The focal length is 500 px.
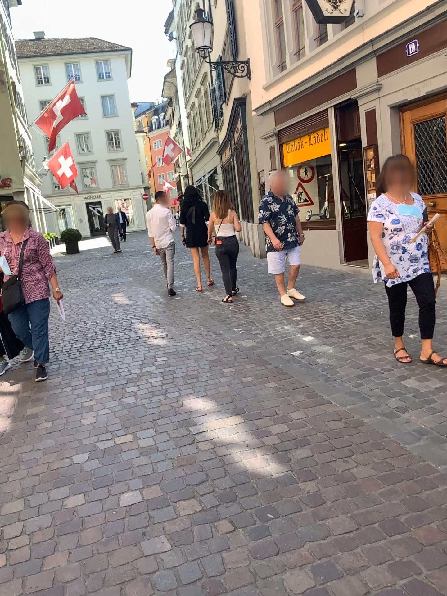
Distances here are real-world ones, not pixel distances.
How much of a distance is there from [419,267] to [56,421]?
110 inches

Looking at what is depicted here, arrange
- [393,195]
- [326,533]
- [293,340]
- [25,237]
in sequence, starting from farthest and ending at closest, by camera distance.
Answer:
[293,340], [25,237], [393,195], [326,533]

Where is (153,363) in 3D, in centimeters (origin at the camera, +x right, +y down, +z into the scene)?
(-64, 60, 450)

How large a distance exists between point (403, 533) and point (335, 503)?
0.31m

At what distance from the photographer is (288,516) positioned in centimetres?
212

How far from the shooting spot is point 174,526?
2.13 meters

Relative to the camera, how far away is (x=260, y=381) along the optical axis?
381 cm

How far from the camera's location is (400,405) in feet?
10.3

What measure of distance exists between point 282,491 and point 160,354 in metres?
2.64

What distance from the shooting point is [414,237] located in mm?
3637

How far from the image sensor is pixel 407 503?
2154mm

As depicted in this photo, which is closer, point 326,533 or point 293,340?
point 326,533

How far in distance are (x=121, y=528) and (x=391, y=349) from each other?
2.85 metres

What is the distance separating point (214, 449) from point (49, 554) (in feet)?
3.30

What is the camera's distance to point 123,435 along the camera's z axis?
3.05 metres

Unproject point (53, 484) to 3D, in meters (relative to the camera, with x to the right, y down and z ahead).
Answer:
(-0.88, 0.97, 2.56)

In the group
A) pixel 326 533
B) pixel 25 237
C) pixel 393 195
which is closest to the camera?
pixel 326 533

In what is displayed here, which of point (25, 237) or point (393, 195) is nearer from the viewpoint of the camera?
point (393, 195)

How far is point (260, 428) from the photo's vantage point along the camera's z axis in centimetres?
299

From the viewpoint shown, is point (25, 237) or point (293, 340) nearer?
point (25, 237)

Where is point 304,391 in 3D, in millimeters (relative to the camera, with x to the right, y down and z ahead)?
(571, 673, 3537)

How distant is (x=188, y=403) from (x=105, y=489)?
109 centimetres

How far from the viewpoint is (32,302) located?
435cm
